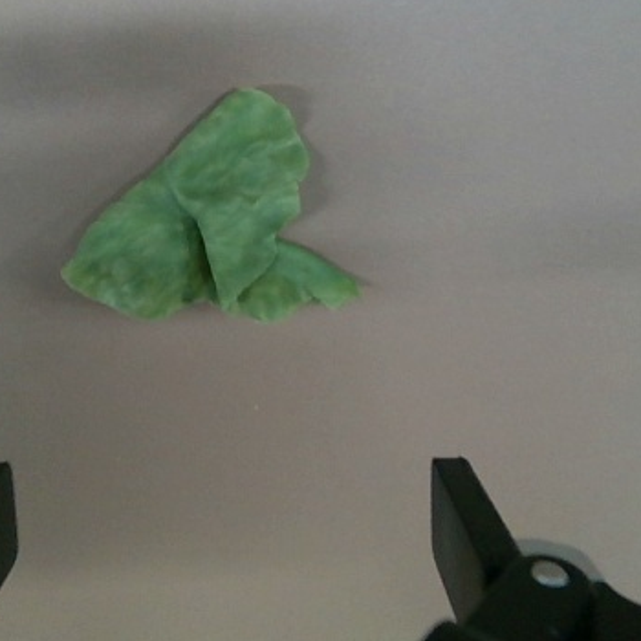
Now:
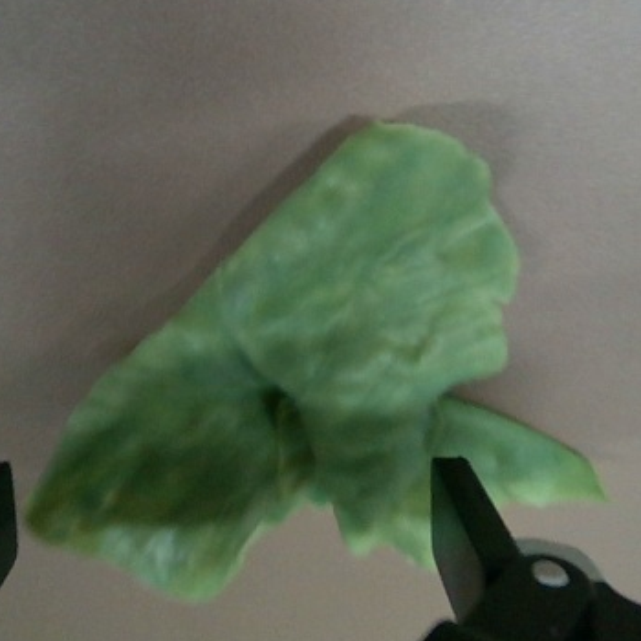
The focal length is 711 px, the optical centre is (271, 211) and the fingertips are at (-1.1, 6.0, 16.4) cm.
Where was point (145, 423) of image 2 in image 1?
[124, 231]
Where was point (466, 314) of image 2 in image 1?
[280, 183]
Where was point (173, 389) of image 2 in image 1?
[140, 213]
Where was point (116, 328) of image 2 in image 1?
[115, 189]
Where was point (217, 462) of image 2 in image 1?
[158, 253]
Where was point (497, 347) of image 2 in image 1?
[294, 201]
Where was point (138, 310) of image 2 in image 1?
[127, 177]
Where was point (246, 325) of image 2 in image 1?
[177, 181]
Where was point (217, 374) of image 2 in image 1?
[162, 205]
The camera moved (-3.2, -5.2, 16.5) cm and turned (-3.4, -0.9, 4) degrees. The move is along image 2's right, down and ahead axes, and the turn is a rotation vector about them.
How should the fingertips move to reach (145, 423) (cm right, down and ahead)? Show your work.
Same point in image 1: (124, 231)
Lens distortion: small
With the camera's turn undone = (124, 231) rotated by (3.4, 0.9, -4) degrees = (136, 199)
Parallax in y = 199 − 423 = -224 px
Pixels from centre = 199 − 211 = -12 px
Depth = (focal length × move down − pixels from centre × move ahead) / parallax = (711 × (-5.2) − (-12) × 16.5) / (-224) = (-3697.2 − (-198)) / (-224) = -3499.2 / (-224) = 15.6 cm
Right of the camera = (x − centre x) × depth / focal length = (145 − 271) × 15.6 / 711 = -2.8 cm
Down from the camera = (y − centre y) × depth / focal length = (423 − 211) × 15.6 / 711 = 4.7 cm
From the fingertips = (right, down, depth) − fingertips = (-2.8, 4.7, 15.6) − (-1.1, 6.0, 16.4) = (-1.7, -1.3, -0.8) cm
Between the fingers? maybe
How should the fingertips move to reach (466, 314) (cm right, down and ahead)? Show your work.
Same point in image 1: (280, 183)
Lens distortion: small
With the camera's turn undone = (280, 183) rotated by (3.4, 0.9, -4) degrees = (288, 140)
Parallax in x = 288 − 466 = -178 px
Pixels from centre = 288 − 271 = 17 px
Depth = (focal length × move right − pixels from centre × move ahead) / parallax = (711 × (-3.2) − 17 × 16.5) / (-178) = (-2275.2 − 280.5) / (-178) = -2555.7 / (-178) = 14.4 cm
Right of the camera = (x − centre x) × depth / focal length = (466 − 271) × 14.4 / 711 = 3.9 cm
Down from the camera = (y − centre y) × depth / focal length = (314 − 211) × 14.4 / 711 = 2.1 cm
From the fingertips = (right, down, depth) − fingertips = (3.9, 2.1, 14.4) − (-1.1, 6.0, 16.4) = (5.0, -3.9, -2.0) cm
Between the fingers? no
